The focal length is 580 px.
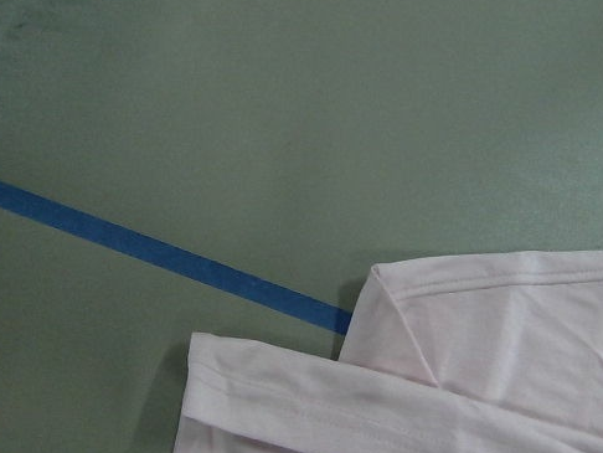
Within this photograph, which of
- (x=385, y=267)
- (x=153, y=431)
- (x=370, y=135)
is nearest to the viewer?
(x=153, y=431)

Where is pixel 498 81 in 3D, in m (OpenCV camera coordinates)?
(0.095, -0.070, 0.280)

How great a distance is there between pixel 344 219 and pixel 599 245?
4.76 inches

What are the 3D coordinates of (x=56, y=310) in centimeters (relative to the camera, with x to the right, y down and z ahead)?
(-9.6, 3.3, 22.8)

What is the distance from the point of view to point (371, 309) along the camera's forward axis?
238 millimetres

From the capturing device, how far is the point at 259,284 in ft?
0.79

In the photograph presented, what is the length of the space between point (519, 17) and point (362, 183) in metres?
0.12

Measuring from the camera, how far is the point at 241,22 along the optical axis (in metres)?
0.27

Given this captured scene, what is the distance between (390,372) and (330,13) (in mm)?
169

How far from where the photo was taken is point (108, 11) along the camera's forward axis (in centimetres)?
26.5

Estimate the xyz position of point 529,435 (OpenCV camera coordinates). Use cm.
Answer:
(9.4, 8.6, 23.2)

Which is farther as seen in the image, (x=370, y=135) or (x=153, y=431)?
(x=370, y=135)

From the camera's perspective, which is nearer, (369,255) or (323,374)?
(323,374)

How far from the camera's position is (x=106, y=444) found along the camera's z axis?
0.22 metres

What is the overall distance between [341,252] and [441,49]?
0.374ft

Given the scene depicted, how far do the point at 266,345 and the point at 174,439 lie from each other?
0.163 feet

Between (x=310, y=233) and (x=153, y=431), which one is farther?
(x=310, y=233)

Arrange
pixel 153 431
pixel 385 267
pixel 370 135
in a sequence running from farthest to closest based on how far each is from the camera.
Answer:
1. pixel 370 135
2. pixel 385 267
3. pixel 153 431

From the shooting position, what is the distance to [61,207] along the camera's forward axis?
23.9cm

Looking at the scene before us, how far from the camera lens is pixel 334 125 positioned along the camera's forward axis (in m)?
0.26

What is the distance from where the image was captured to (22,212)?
0.24m

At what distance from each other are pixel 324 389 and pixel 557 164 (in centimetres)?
15.3

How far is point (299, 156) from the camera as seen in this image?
257mm
